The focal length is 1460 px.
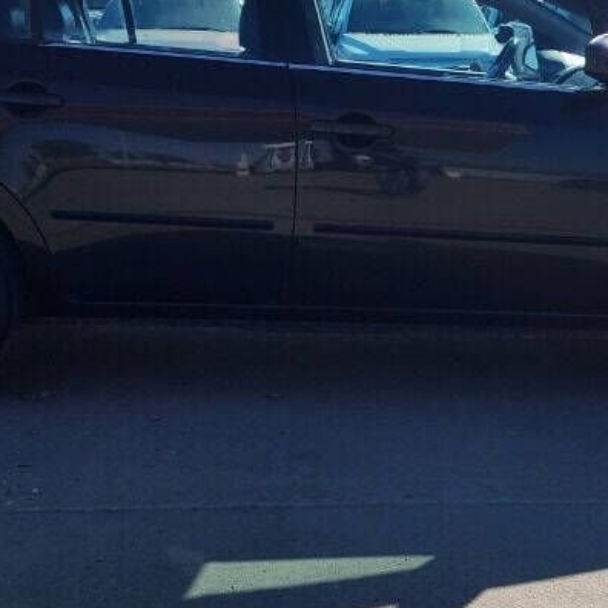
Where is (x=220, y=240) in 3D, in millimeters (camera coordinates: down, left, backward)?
(-227, 295, -5188)

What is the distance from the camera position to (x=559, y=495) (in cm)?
442

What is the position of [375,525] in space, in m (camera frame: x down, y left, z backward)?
(0.62, -0.20, -4.15)

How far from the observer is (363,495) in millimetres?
4397

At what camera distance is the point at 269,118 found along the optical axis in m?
5.09

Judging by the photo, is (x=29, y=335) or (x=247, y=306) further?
(x=29, y=335)

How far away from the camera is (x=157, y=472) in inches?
182

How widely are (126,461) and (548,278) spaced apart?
1614 millimetres

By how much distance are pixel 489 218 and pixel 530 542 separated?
1448 mm

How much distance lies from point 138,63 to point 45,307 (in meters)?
0.95

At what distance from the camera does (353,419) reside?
5198 mm

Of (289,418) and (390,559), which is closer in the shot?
(390,559)

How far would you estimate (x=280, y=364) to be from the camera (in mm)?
5975

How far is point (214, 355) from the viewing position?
6.12 metres

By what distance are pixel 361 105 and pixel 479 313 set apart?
2.83ft

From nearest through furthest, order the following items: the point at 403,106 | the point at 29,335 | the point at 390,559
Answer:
the point at 390,559, the point at 403,106, the point at 29,335

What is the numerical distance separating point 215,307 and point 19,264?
716 millimetres

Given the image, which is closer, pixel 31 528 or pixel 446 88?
pixel 31 528

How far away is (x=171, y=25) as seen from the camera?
5.22 metres

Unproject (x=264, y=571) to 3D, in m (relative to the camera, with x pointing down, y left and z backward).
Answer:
(0.69, 0.10, -3.84)

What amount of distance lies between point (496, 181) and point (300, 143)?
70 centimetres

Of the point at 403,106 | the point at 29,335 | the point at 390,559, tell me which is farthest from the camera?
the point at 29,335

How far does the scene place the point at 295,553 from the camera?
3.96 m
